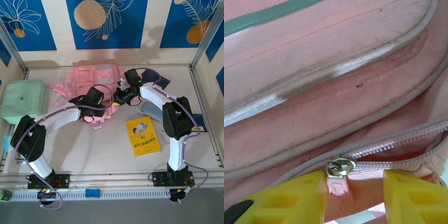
The TCP must translate sideways to align with the metal slider at pixel [340, 166], by 0.007 m to the left.
The gripper, to aim squarely at the metal slider at pixel [340, 166], must move in the image up.
In this image, the depth of the metal slider at pixel [340, 166] is roughly 0.085 m.
